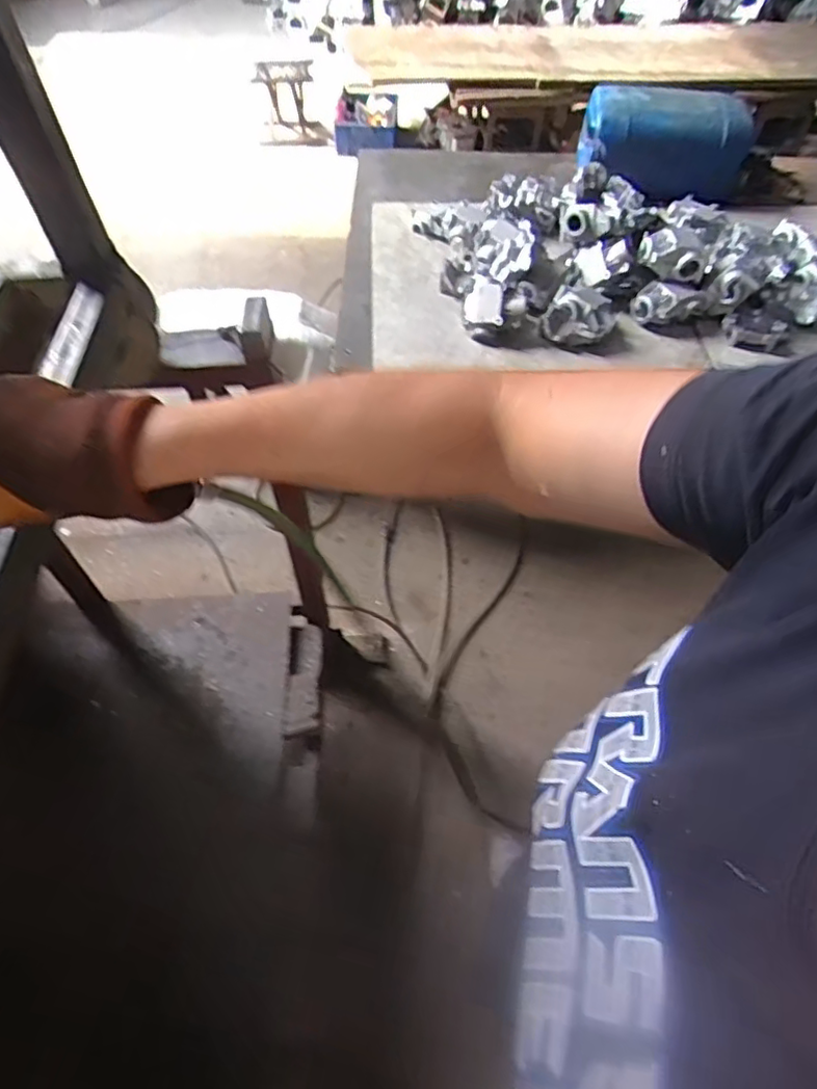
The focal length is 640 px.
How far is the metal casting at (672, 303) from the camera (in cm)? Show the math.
Opposite edges: (631, 302), (705, 304)
Actual span ≈ 18.3 cm
Apparent span = √((705 - 631)² + (304 - 302)²) = 74 px
Depth = focal length · actual span / apparent span = 640 · 18.3 / 74 = 158.3 cm
